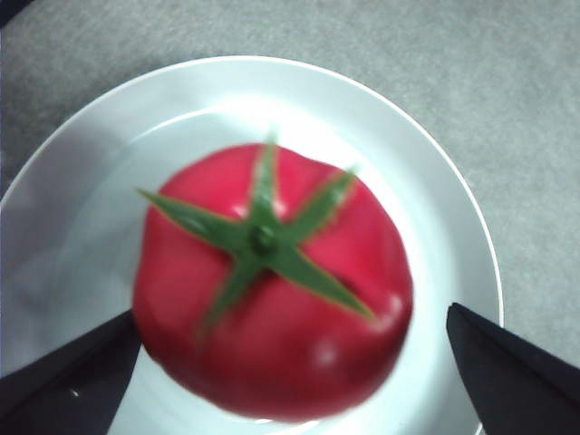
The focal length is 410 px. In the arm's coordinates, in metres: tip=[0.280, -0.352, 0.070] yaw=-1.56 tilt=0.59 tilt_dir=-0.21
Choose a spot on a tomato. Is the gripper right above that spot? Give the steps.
Tomato: pixel (273, 290)
Going straight down, the gripper lands at: (300, 316)
Gap right in the picture ≈ -0.011 m
Gap up in the picture ≈ 0.007 m
Picture right, in the arm's axes = (cos(yaw), sin(yaw)) = (cos(-1.56), sin(-1.56)) = (0.011, -1.000)
Picture up, in the arm's axes = (-sin(yaw), cos(yaw)) = (1.000, 0.011)
Move = gap right × picture right + gap up × picture up = -0.011 × (0.011, -1.000) + 0.007 × (1.000, 0.011) = (0.007, 0.011) m
New position = tip + move = (0.280, -0.352) + (0.007, 0.011) = (0.287, -0.341) m
Distance to move = √(0.007² + 0.011²) = 0.013 m
Lined up (within 0.02 m)? 0.013 < 0.02, so yes
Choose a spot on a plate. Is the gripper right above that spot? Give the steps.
Plate: pixel (435, 181)
Going straight down, the gripper lands at: (300, 316)
Gap right in the picture ≈ 0.064 m
Gap up in the picture ≈ 0.055 m
Picture right, in the arm's axes = (cos(yaw), sin(yaw)) = (cos(-1.56), sin(-1.56)) = (0.011, -1.000)
Picture up, in the arm's axes = (-sin(yaw), cos(yaw)) = (1.000, 0.011)
Move = gap right × picture right + gap up × picture up = 0.064 × (0.011, -1.000) + 0.055 × (1.000, 0.011) = (0.056, -0.063) m
New position = tip + move = (0.280, -0.352) + (0.056, -0.063) = (0.336, -0.415) m
Distance to move = √(0.056² + (-0.063)²) = 0.084 m
Lined up (within 0.02 m)? 0.084 ≥ 0.02, so no
